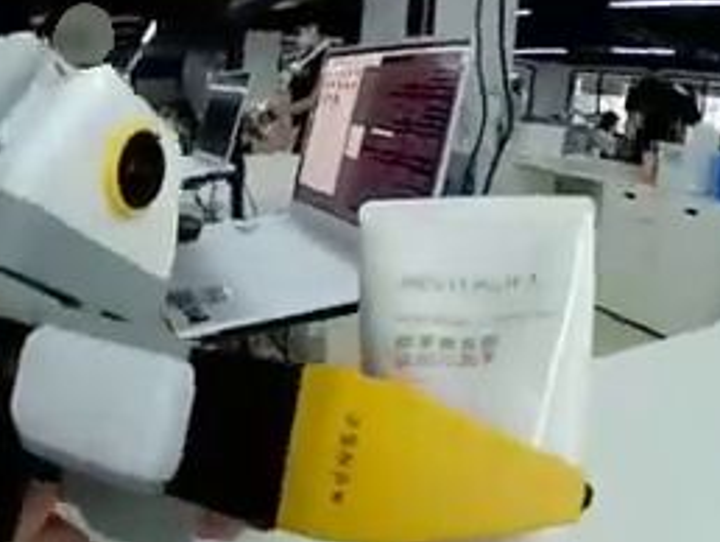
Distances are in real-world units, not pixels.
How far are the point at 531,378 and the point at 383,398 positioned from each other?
0.042 metres

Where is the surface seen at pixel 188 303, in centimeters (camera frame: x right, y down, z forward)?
(-15.9, 2.7, 52.8)

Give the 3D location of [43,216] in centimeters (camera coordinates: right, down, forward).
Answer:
(-7.6, -1.4, 12.6)

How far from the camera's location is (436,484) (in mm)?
81

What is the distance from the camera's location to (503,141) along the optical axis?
373.0cm

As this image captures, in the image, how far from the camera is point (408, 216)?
12.3 cm

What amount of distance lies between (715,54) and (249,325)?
583.9 cm

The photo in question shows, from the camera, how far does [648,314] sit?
8.826ft

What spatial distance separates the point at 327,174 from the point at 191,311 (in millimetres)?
316

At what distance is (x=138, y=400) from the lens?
83mm

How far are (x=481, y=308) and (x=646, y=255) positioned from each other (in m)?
2.909

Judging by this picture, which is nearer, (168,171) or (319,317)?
(168,171)

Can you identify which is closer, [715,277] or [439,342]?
[439,342]

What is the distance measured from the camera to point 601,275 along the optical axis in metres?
2.976

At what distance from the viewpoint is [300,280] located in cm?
58.1

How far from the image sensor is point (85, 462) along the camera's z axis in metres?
0.081

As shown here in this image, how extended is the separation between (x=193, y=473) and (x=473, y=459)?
0.042 m

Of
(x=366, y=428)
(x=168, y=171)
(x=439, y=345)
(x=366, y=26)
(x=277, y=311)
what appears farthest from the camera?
(x=366, y=26)

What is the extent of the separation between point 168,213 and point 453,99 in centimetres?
42.2

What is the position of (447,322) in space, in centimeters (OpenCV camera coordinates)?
(1.8, 1.0, 11.7)

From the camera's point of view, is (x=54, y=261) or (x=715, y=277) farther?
(x=715, y=277)

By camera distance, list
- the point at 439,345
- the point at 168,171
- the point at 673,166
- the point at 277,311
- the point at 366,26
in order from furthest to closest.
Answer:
the point at 366,26, the point at 673,166, the point at 277,311, the point at 168,171, the point at 439,345

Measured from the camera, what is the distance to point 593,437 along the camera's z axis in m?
0.523
